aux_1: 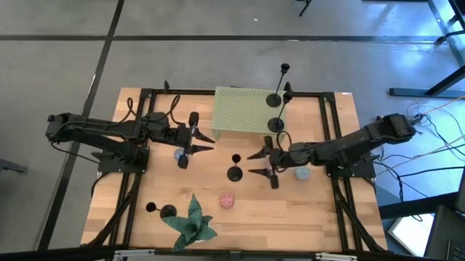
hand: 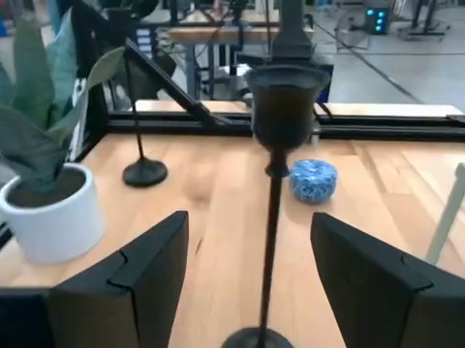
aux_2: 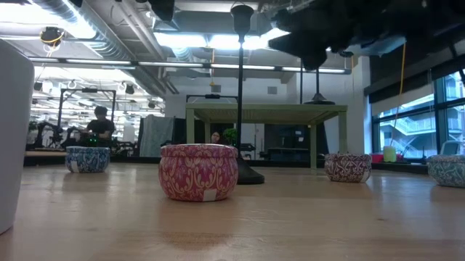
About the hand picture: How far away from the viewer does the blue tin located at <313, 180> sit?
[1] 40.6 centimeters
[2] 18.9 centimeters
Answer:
[1]
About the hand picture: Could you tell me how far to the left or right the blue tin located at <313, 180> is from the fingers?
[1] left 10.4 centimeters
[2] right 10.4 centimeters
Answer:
[2]
